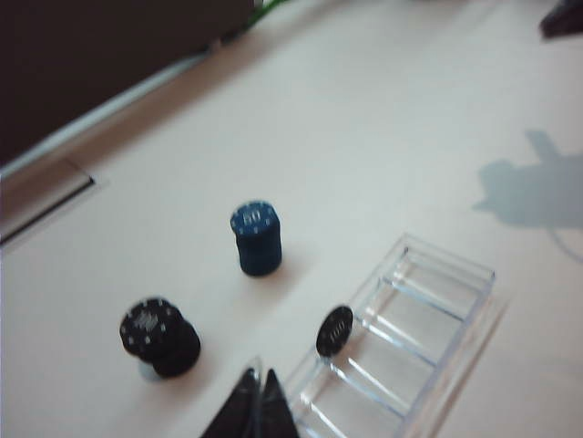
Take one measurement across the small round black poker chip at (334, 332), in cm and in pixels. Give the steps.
True span ≈ 3.8 cm
Opposite edges: (322, 356), (347, 307)
Span in pixels = √((347 - 322)² + (356 - 307)²) = 55 px
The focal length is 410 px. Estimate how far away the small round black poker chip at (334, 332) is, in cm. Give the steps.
Depth = focal length · true span / span in pixels = 410 · 3.8 / 55 = 28.3 cm
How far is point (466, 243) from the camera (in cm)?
35.2
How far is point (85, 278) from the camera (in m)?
0.407
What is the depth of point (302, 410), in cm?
28.2
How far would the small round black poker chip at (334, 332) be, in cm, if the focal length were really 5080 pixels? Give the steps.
Depth = focal length · true span / span in pixels = 5080 · 3.8 / 55 = 351.0 cm
